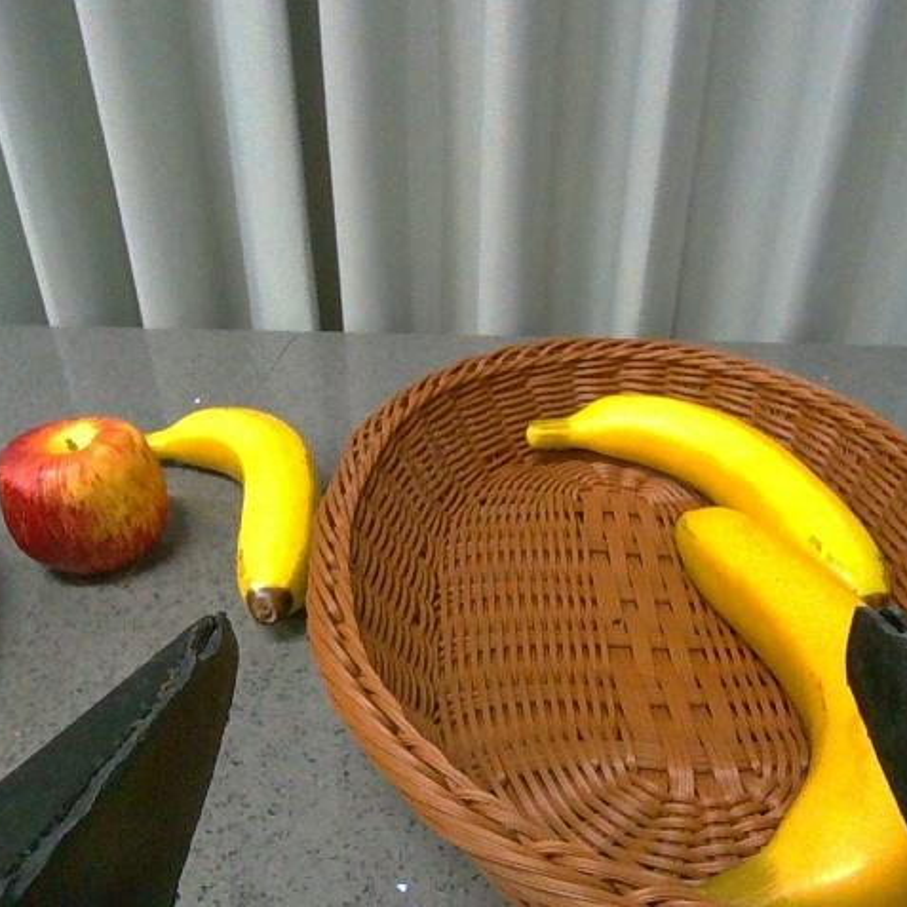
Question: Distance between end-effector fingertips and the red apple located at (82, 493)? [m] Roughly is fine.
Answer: 0.29 m

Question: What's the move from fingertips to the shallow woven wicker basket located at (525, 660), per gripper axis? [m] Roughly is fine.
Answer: right 0.02 m, down 0.15 m, forward 0.14 m

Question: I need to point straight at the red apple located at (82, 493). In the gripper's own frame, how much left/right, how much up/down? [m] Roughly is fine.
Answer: left 0.17 m, down 0.11 m

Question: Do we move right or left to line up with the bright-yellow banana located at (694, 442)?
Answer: right

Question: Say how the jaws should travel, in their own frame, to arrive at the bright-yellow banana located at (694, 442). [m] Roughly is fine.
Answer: right 0.11 m, down 0.12 m, forward 0.26 m

